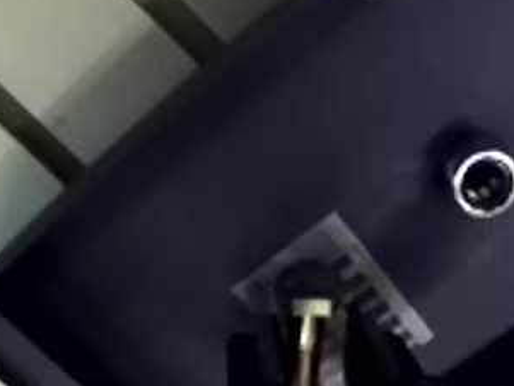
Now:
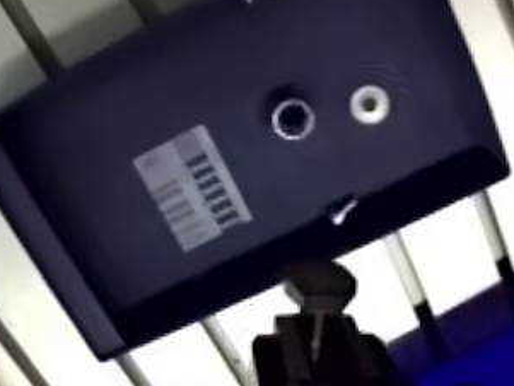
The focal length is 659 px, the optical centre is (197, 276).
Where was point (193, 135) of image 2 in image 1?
[323, 232]
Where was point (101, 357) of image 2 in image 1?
out of view
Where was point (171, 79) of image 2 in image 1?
[268, 149]
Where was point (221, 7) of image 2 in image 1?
[325, 8]
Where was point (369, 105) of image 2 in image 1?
out of view
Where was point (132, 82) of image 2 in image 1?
[202, 168]
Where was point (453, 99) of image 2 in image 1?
out of view
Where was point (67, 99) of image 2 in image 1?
[103, 216]
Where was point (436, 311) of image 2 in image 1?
out of view
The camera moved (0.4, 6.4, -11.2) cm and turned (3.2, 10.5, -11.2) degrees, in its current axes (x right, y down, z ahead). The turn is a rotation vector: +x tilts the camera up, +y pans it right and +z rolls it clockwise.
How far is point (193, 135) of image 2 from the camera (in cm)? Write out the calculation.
Same point in image 1: (323, 232)
Lens distortion: small
With the camera's turn undone = (323, 232) rotated by (-3.2, -10.5, 11.2) degrees = (204, 282)
Disparity in y = 282 - 135 = 147 px
Pixels from centre = 282 - 276 = 6 px
Depth = (focal length * move down - pixels from centre * move ahead) / disparity = (659 * 6.4 - 6 * (-11.2)) / 147 = (4217.6 - (-67.2)) / 147 = 4284.8 / 147 = 29.1 cm
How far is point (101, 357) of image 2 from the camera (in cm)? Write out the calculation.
Same point in image 1: out of view, so can't triangulate
Depth by eye ~ 30.4 cm
